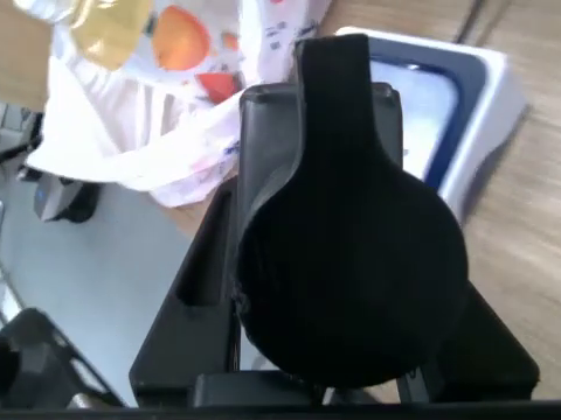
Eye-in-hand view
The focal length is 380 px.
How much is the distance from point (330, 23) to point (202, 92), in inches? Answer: Approximately 4.2 inches
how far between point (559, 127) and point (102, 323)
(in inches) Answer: Approximately 72.3 inches
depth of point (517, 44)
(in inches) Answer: Approximately 8.4 inches
